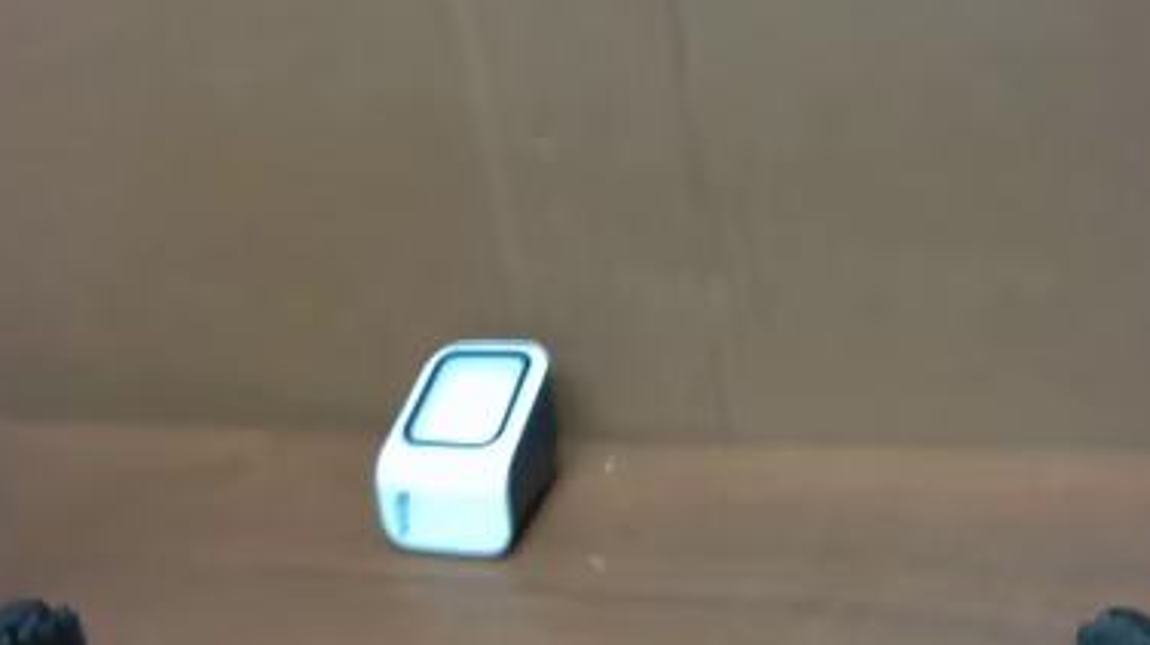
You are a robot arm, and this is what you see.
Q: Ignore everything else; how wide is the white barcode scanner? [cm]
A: 11.0
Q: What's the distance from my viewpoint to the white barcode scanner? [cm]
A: 60.2
